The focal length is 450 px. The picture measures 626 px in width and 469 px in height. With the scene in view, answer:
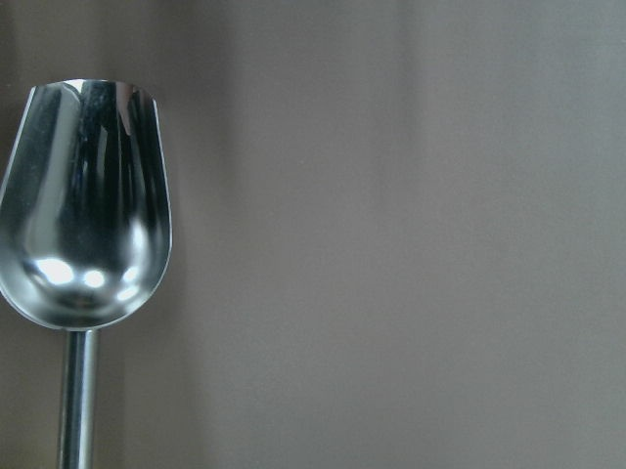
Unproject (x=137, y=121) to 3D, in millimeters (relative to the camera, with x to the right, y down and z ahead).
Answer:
(-105, -67, 270)

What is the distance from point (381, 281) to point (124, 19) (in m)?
0.235

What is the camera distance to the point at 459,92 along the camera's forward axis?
11.94 inches

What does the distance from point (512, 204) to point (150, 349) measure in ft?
0.882

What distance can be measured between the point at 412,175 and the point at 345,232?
0.059m

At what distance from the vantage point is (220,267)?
0.302m

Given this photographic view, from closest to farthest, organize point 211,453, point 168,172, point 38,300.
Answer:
1. point 38,300
2. point 168,172
3. point 211,453

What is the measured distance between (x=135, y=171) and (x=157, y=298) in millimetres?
87

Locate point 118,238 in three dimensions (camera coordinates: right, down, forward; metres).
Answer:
(-0.114, 0.003, 0.265)

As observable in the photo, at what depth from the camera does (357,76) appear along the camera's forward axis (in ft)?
0.967

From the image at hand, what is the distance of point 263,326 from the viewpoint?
31.1 cm

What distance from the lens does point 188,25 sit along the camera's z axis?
0.280 m

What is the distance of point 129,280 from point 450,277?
8.35 inches

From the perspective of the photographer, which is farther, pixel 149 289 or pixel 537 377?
pixel 537 377

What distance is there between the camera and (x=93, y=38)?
0.275 meters

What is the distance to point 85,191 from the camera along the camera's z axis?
0.262 meters

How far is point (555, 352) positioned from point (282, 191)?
236 millimetres

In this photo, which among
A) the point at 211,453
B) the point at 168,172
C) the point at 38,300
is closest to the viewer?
the point at 38,300

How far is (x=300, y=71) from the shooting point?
0.291 metres

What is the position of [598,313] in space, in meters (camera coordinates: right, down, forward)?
(0.212, 0.060, 0.337)

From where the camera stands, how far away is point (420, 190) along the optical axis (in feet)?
1.016

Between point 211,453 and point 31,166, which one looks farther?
point 211,453

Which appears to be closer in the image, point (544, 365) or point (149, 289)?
point (149, 289)
